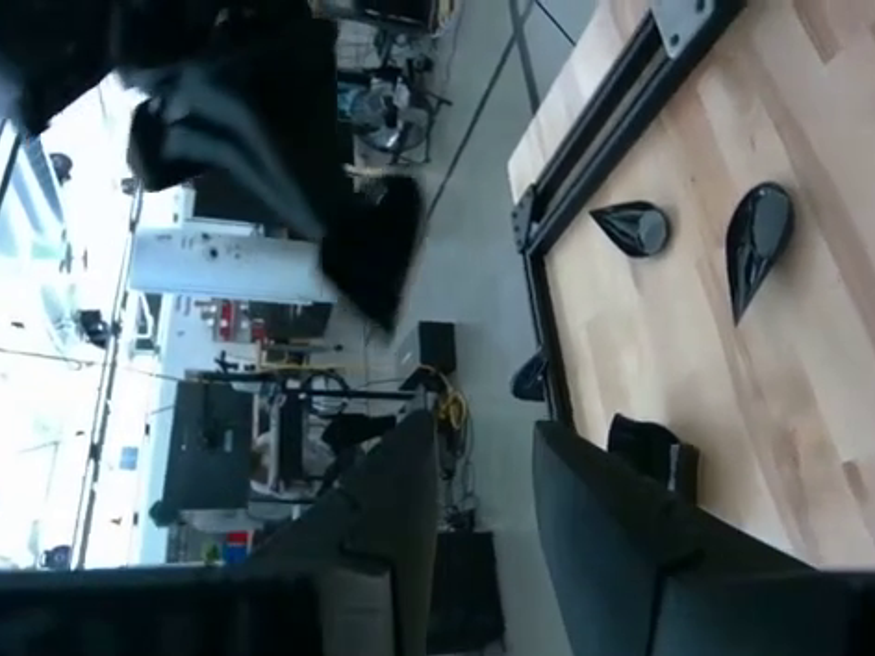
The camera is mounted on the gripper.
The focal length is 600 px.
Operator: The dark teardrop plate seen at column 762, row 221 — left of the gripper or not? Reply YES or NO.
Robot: NO
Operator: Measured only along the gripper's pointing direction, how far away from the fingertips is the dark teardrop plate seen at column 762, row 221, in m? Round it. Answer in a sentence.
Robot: The axial distance from the jaws to the dark teardrop plate seen at column 762, row 221 is 0.30 meters.
